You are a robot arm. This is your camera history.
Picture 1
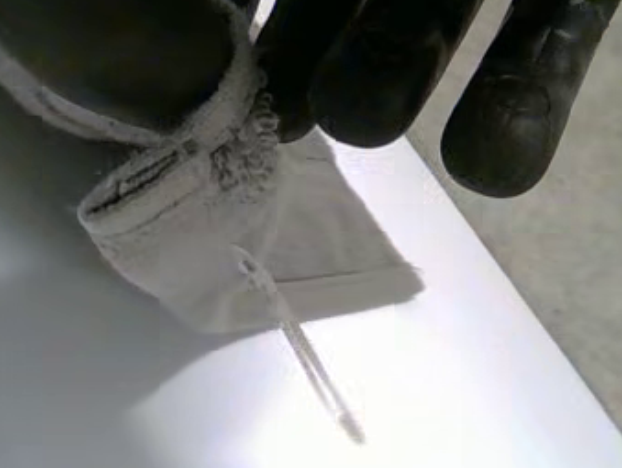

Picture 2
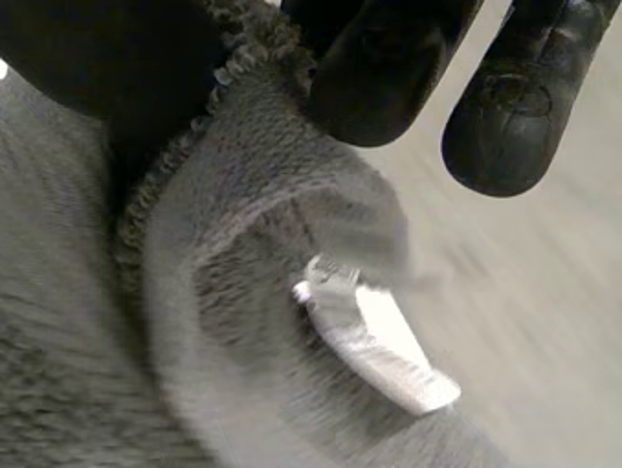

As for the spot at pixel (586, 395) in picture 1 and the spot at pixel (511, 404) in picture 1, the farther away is the spot at pixel (586, 395) in picture 1.
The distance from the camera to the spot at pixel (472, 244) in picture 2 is 61.1 centimeters.
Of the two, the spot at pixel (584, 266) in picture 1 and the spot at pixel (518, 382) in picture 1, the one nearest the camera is the spot at pixel (518, 382) in picture 1.
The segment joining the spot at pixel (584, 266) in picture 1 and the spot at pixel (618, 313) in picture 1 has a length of 4.8 centimeters.
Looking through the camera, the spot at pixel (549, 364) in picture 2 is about 58.7 centimeters away.
